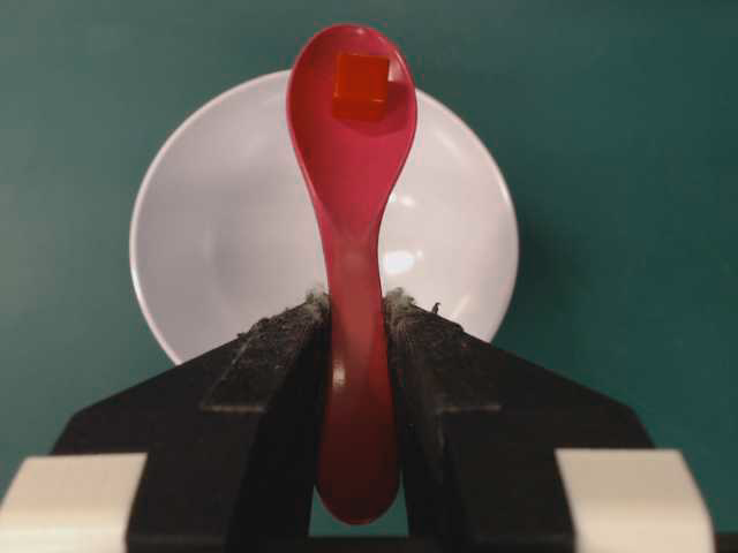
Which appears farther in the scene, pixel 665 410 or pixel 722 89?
pixel 722 89

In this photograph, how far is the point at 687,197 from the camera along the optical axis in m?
0.385

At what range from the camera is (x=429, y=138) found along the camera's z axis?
0.327 meters

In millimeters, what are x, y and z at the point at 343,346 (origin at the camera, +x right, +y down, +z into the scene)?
(-5, 12, 157)

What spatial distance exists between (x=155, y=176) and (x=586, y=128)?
0.226 meters

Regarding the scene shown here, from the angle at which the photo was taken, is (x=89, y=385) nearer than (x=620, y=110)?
Yes

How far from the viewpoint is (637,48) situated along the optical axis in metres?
0.414

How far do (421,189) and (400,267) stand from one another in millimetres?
37

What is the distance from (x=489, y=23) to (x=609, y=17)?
0.069 metres

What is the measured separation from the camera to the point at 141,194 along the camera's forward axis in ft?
0.970

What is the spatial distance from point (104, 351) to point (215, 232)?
7.4 centimetres

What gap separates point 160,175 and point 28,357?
0.108 metres

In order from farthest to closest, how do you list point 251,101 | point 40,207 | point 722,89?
point 722,89
point 40,207
point 251,101

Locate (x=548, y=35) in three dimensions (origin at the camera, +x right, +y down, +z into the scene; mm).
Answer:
(101, -139, 413)

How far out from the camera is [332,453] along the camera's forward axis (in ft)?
0.495

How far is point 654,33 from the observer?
1.375 feet

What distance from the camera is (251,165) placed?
339 mm

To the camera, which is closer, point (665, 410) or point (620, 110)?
point (665, 410)

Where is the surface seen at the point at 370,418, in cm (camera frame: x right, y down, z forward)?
(0.1, 2.7, 15.2)

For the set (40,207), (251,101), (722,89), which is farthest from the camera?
(722,89)

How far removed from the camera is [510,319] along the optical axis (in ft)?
1.172

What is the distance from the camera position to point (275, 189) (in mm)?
350

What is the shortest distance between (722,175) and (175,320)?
0.288m
